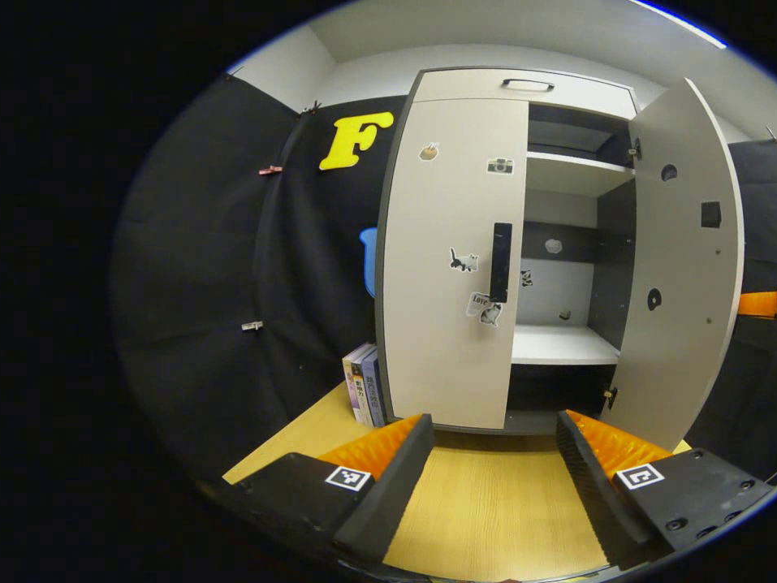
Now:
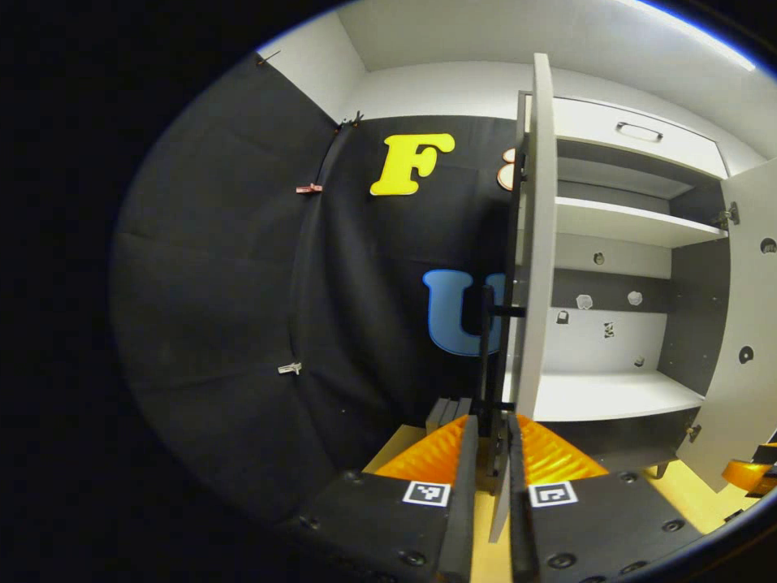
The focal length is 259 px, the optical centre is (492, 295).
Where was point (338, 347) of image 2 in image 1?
[294, 302]
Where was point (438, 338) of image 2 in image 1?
[371, 289]
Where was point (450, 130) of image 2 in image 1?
[390, 108]
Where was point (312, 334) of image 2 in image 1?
[271, 294]
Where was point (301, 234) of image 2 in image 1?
[264, 208]
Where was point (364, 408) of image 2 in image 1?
[317, 356]
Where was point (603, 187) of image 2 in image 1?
hidden
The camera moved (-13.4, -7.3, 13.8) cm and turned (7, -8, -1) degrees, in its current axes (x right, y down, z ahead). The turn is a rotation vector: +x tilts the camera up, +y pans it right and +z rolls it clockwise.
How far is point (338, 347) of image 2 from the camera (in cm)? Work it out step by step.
In image 1: (294, 302)
Lens distortion: too large to triangulate
Depth by eye ≈ 73.0 cm
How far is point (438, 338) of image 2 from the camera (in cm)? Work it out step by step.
In image 1: (371, 289)
Lens distortion: too large to triangulate
Depth by eye ≈ 73.3 cm
